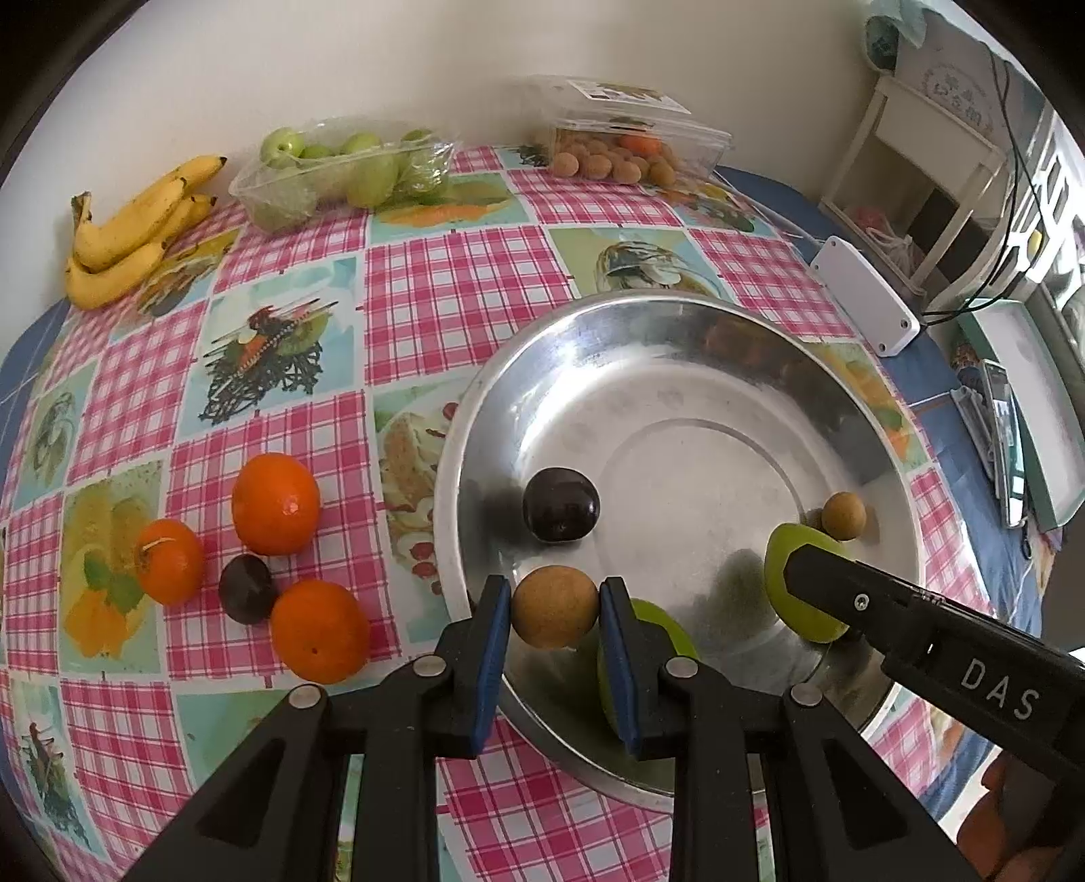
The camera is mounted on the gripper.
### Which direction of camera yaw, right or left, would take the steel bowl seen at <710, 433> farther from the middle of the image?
Left

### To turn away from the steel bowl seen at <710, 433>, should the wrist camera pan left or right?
Left

